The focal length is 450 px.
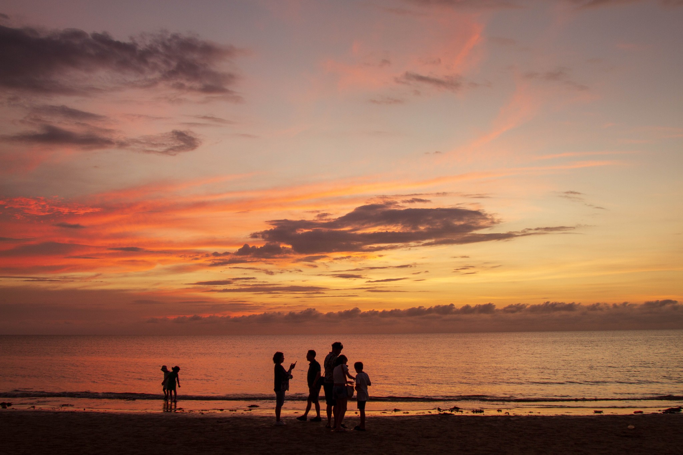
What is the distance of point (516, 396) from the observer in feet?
95.0

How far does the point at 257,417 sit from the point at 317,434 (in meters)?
4.99

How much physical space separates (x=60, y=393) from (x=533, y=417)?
27.8m

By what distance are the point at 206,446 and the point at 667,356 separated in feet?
271

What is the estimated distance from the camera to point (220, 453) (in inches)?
419

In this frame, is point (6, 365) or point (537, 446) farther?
point (6, 365)

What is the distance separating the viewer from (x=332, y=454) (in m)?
10.5

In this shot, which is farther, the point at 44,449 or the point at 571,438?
the point at 571,438

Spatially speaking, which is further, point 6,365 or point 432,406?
point 6,365

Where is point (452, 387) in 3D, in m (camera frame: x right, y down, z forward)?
(8.50, 12.25, 34.28)

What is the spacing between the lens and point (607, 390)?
3206 centimetres

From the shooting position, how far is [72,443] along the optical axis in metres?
11.6

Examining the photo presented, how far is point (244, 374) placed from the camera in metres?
45.6

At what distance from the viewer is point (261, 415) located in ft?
58.8

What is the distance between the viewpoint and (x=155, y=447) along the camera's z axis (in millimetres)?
11117

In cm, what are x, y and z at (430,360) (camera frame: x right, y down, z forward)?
(1304, 1958, 6562)

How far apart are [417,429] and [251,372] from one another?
37.9m

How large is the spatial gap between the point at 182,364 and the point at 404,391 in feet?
130

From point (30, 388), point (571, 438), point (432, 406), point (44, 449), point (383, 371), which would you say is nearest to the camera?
point (44, 449)

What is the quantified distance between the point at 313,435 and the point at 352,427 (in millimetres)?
2073

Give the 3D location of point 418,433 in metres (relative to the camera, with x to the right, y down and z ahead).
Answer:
(2.29, 6.16, 13.35)

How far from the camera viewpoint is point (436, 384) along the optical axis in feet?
118

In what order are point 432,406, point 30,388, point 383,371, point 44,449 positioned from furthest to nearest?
point 383,371 → point 30,388 → point 432,406 → point 44,449
